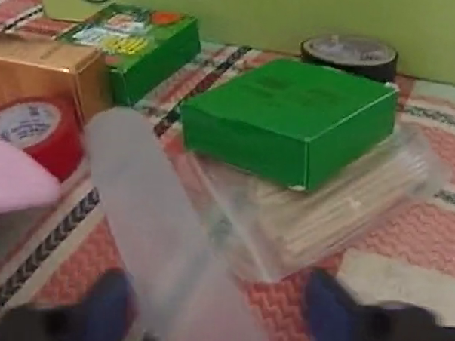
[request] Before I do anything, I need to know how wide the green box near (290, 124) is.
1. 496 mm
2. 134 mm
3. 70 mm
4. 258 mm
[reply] 3
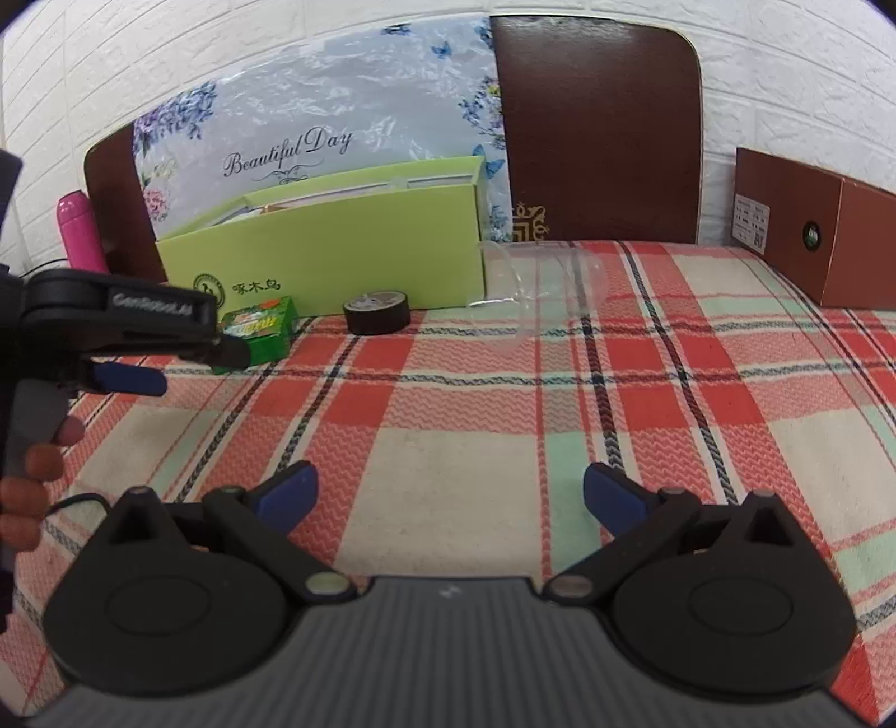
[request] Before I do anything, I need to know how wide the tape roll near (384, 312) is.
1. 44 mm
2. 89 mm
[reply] 1
